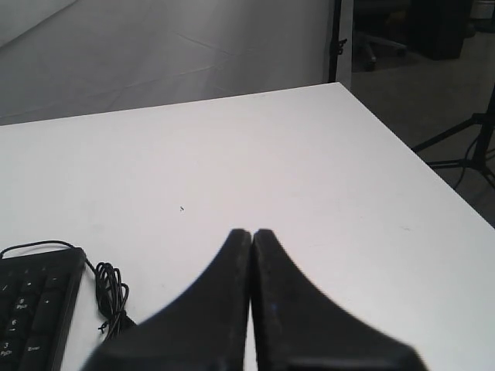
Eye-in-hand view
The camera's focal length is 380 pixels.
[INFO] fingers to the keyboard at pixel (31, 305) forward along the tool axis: 0.158 meters
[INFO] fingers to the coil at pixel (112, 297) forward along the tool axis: 0.176 meters
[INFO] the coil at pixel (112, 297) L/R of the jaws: Left
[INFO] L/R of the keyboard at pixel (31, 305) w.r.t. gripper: Left
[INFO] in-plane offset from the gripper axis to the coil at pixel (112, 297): Left: 0.117 meters; down: 0.149 meters
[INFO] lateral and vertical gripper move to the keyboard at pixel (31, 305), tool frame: Left: 0.176 meters; down: 0.141 meters
